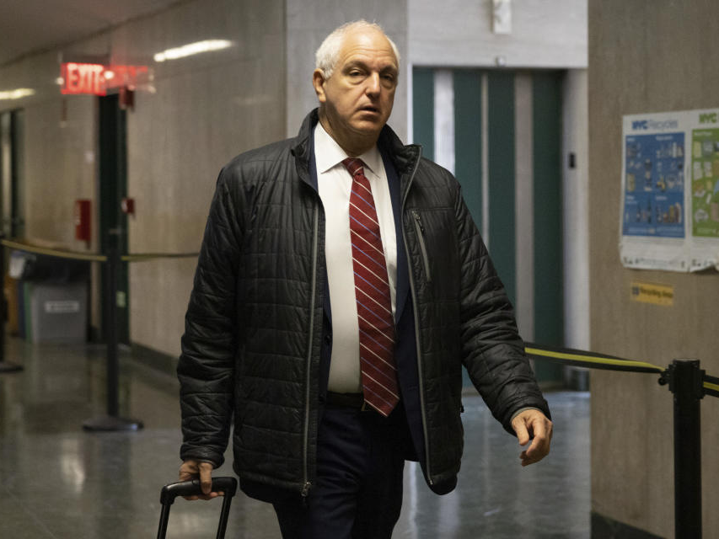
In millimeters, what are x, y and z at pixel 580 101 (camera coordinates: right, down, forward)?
(1560, -1188, 8295)

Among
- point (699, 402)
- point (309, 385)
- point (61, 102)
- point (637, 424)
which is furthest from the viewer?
point (61, 102)

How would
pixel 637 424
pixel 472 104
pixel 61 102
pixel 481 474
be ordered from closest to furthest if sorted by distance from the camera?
pixel 637 424 < pixel 481 474 < pixel 472 104 < pixel 61 102

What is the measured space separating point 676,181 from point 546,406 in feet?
6.41

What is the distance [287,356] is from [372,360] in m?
0.18

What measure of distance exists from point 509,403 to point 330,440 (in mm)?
387

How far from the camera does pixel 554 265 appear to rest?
851 cm

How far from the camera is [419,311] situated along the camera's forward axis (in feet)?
8.22

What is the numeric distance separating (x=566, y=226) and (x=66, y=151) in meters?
6.01

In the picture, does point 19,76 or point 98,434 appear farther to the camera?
point 19,76

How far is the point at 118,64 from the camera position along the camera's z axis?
10396 millimetres

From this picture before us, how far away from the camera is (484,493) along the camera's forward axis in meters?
5.54

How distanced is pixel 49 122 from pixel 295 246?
11020mm

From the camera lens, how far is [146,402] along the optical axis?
7.94 metres

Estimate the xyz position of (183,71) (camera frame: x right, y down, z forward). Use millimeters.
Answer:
(-1316, -1483, 8789)

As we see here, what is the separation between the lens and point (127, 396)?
8221mm

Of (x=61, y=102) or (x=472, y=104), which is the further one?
(x=61, y=102)

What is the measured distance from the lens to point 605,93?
14.9 ft

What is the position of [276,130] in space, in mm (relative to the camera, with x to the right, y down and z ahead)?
(-503, -849, 7159)

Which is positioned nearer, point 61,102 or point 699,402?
point 699,402

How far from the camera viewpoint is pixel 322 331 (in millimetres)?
2458

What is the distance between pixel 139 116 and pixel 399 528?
5945 mm

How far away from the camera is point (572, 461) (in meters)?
6.22
